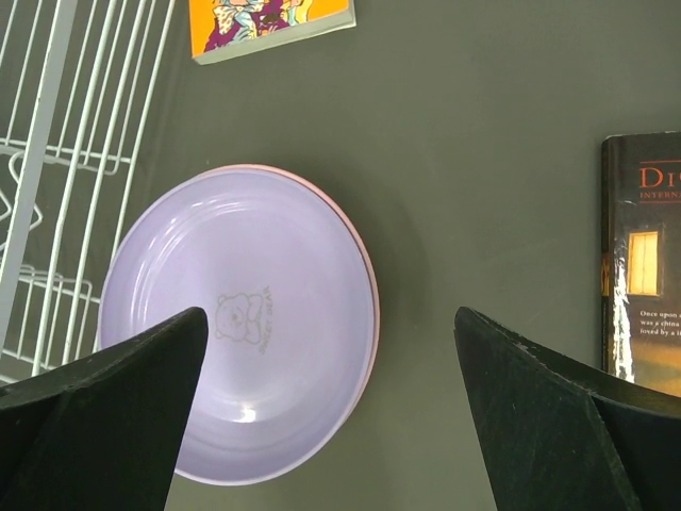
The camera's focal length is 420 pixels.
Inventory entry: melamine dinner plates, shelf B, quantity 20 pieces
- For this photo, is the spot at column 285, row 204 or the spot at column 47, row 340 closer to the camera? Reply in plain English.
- Looks like the spot at column 285, row 204.
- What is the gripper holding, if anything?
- The gripper isn't holding anything.
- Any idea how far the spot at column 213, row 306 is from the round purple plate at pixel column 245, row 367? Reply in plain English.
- I'd say 0.050m.
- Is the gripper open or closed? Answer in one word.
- Open
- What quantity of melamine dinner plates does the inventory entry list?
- 20 pieces
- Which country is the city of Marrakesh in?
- Marrakesh is in Morocco.
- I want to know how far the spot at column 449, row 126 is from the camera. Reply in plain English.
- That's 0.279m.
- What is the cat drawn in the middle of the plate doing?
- The drawing on the plate is a bear, not a cat.
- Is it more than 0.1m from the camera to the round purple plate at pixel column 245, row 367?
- yes
